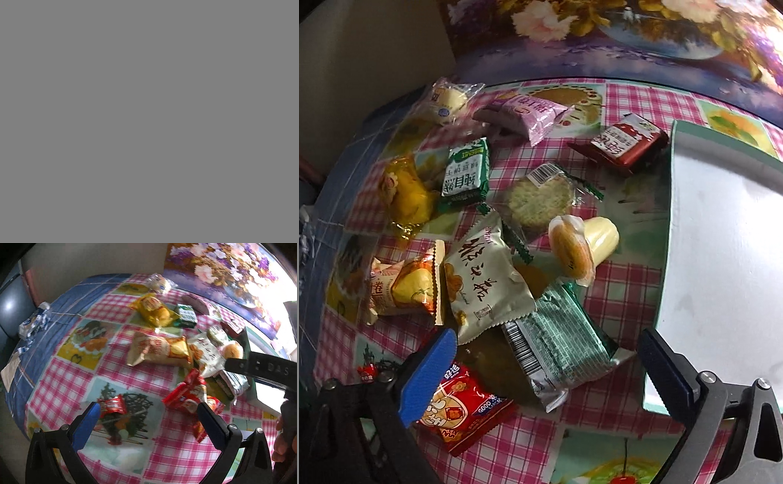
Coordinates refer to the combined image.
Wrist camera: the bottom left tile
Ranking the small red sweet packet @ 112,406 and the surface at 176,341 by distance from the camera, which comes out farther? the surface at 176,341
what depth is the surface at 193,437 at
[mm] 137 mm
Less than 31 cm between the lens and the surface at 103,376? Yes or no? yes
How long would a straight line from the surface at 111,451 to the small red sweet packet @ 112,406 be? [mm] 66 mm
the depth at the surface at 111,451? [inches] 4.7 in
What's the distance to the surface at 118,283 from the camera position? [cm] 33.5 cm
